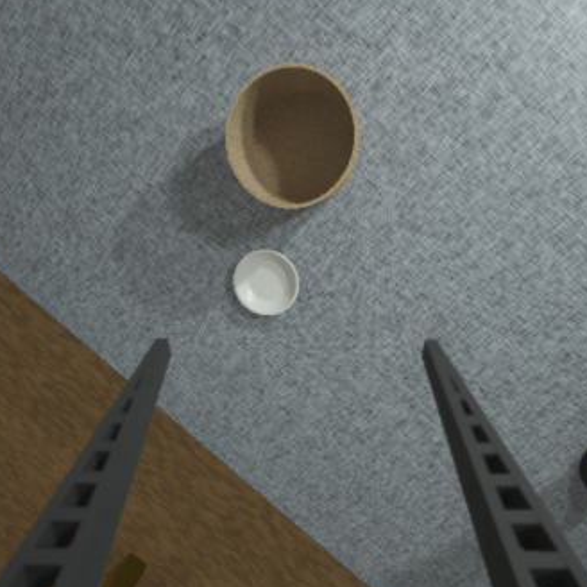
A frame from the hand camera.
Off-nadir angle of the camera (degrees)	15°
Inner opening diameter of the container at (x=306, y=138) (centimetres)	11.6 centimeters
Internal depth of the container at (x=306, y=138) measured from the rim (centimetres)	8.7 centimeters
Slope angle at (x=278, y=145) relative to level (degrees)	0°
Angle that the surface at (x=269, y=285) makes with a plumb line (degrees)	90°
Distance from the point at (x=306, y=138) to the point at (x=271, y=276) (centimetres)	16.0 centimeters
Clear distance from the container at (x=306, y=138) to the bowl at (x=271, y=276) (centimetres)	5.5 centimeters
